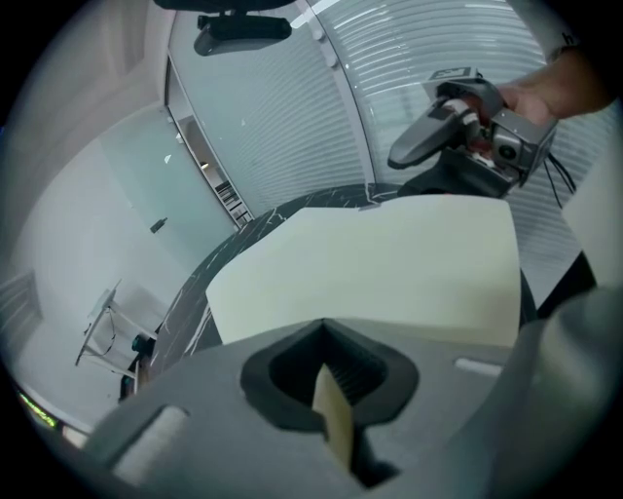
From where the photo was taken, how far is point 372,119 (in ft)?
1.071

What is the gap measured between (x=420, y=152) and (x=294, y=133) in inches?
22.23

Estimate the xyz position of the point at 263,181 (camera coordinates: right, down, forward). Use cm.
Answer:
(-33.1, -40.7, 82.7)

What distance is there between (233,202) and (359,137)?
227.0 centimetres

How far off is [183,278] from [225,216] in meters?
1.011

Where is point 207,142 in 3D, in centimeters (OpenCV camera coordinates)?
(-85.7, -82.5, 84.5)

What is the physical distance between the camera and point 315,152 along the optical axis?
0.503 metres

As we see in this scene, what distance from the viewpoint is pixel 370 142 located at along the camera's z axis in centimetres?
38.0

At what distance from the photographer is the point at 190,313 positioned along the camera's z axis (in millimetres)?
278

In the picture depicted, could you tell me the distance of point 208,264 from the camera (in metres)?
0.447

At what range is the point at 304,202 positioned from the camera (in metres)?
0.533

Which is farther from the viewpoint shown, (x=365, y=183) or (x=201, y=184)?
(x=201, y=184)

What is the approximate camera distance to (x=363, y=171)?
447 mm

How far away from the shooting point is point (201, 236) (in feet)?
5.136

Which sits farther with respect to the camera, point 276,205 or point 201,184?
point 201,184

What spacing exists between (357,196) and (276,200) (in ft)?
2.019

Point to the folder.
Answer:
[388, 273]

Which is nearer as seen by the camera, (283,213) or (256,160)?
(283,213)

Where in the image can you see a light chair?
(96, 329)

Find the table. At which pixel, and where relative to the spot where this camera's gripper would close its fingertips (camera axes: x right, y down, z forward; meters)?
(191,300), offset (-0.355, 0.092, 0.209)
